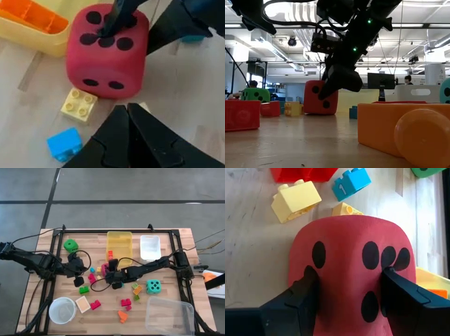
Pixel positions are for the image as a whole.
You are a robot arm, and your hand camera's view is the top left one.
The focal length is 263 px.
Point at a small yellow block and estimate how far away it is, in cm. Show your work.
Location: (77, 104)
Edges: (66, 98), (92, 111)
Span in the image = sqrt((92 - 66)^2 + (111 - 98)^2) = 29 px
Real span: about 3.3 cm
Depth = focal length * real span / span in the image = 263 * 3.3 / 29 = 29.9 cm
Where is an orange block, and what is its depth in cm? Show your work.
Location: (32, 10)
Edges: (26, 26), (38, 4)
Span in the image = sqrt((38 - 26)^2 + (26 - 4)^2) = 25 px
Real span: about 3.1 cm
Depth = focal length * real span / span in the image = 263 * 3.1 / 25 = 32.6 cm
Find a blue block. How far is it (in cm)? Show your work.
Location: (64, 145)
Edges: (49, 153), (81, 139)
Span in the image = sqrt((81 - 49)^2 + (153 - 139)^2) = 35 px
Real span: about 3.4 cm
Depth = focal length * real span / span in the image = 263 * 3.4 / 35 = 25.5 cm
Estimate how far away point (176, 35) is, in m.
0.278
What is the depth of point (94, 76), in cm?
27.7
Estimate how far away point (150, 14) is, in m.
0.372
